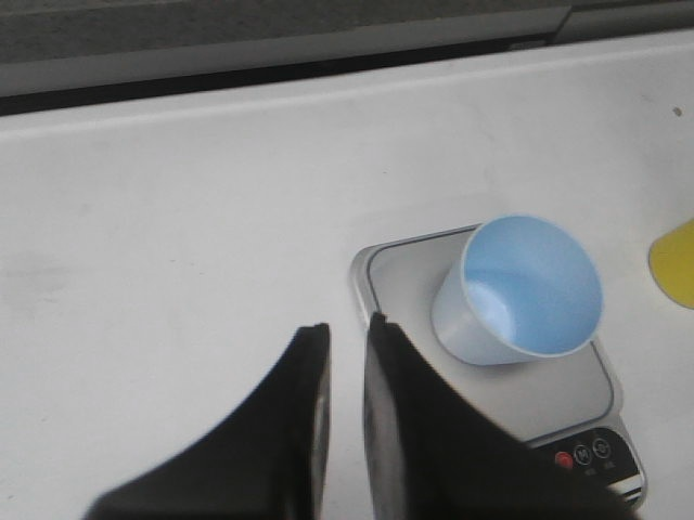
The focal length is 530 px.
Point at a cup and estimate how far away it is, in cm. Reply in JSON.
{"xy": [518, 298], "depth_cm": 33.0}
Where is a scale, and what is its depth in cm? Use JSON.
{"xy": [557, 403], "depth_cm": 33.1}
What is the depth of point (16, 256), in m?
0.35
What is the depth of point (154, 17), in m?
0.34
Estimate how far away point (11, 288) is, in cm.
33.9
